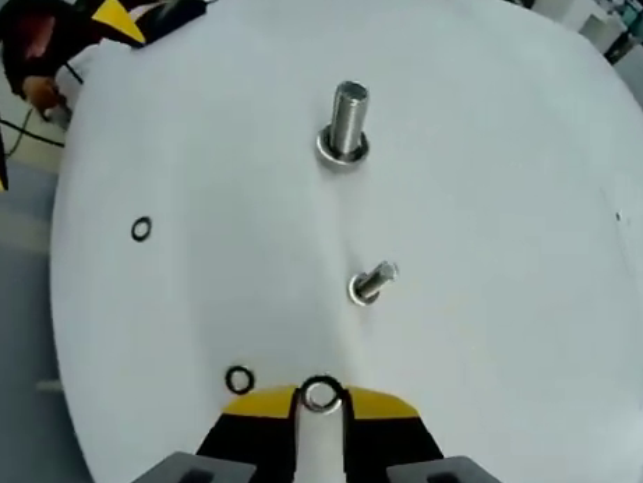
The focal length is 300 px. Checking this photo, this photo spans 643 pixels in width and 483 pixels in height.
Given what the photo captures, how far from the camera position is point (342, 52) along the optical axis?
0.839ft

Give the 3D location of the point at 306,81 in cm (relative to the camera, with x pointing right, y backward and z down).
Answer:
(-1.2, -23.8, -14.4)

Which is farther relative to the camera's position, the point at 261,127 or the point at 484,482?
the point at 261,127

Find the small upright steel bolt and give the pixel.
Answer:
[371, 282]

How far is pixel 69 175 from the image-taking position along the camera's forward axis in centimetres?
20.4

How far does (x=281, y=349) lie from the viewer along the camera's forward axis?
0.553ft

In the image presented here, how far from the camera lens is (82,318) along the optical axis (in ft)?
0.542

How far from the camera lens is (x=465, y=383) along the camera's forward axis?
16.5 centimetres

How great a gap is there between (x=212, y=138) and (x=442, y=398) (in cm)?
25.3

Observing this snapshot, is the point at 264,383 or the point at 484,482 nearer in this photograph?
the point at 484,482

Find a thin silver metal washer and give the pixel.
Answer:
[308,395]

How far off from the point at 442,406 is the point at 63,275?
1.000 feet

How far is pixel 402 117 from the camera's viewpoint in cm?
22.9

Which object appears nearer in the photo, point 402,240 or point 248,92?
point 402,240

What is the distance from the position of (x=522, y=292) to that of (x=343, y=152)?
0.552 feet

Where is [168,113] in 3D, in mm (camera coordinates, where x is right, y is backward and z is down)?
(-136, -224, -118)

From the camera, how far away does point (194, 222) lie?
19.2 centimetres

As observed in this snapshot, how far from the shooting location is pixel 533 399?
160mm

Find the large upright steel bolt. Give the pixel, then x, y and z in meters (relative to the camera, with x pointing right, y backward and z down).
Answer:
(343, 124), at (0.014, -0.167, -0.069)

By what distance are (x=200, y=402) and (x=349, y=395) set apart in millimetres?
115
